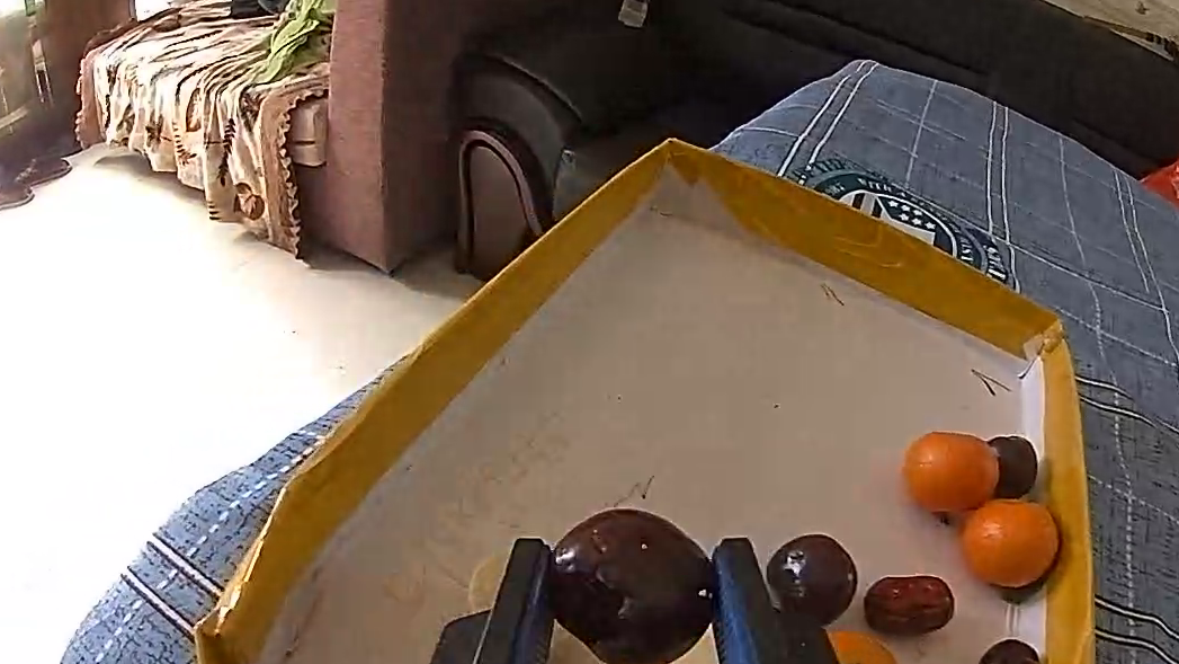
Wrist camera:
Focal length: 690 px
Of the two, the dark red-brown round fruit @ x=633, y=583 and the yellow-rimmed tray, the farther is the yellow-rimmed tray.
A gripper closing on the dark red-brown round fruit @ x=633, y=583 needs an opening of about 2.9 cm.
